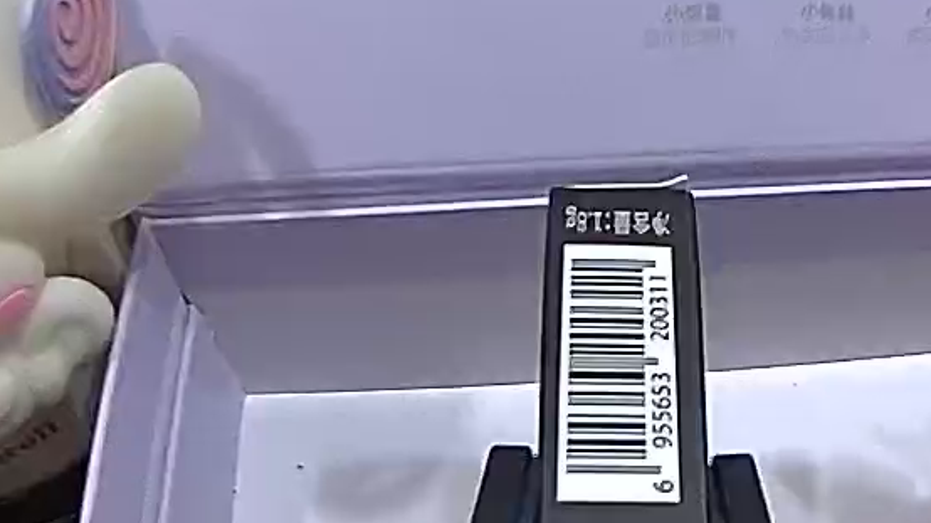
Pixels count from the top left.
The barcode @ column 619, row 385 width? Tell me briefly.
1.3 cm
